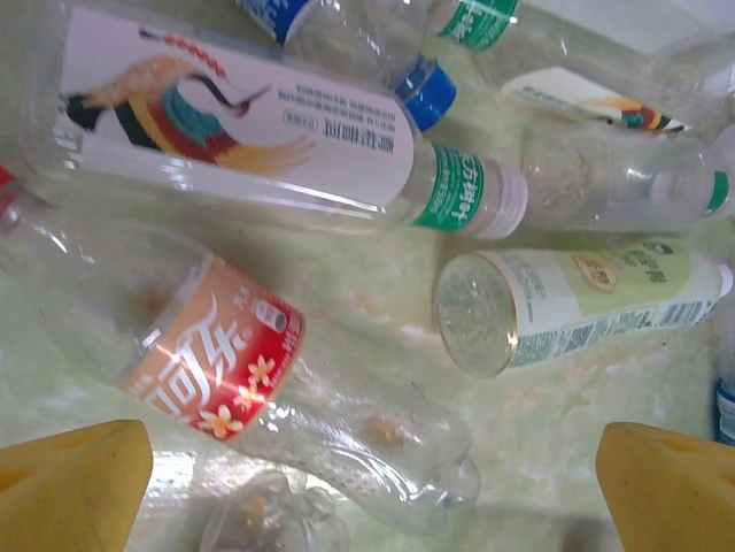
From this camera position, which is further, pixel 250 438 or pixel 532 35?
pixel 532 35

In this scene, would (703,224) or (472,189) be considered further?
(703,224)

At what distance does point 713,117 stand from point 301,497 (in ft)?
1.228

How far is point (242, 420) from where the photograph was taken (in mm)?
162

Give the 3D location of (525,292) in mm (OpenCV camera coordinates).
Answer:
(74, 8, 210)

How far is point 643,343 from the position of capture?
34.6 centimetres

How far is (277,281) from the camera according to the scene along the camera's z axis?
0.223 meters

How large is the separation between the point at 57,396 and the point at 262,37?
0.600 feet

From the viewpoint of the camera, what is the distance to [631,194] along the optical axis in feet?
0.819

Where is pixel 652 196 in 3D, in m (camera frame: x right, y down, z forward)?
(0.163, -0.045, 0.256)

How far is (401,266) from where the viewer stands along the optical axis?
25.2 centimetres

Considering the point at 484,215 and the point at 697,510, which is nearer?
the point at 697,510

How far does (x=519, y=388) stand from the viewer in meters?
0.297

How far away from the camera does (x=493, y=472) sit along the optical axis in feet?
0.962

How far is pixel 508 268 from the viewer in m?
0.216

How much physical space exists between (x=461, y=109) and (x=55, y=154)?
202mm

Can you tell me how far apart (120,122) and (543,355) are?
7.93 inches
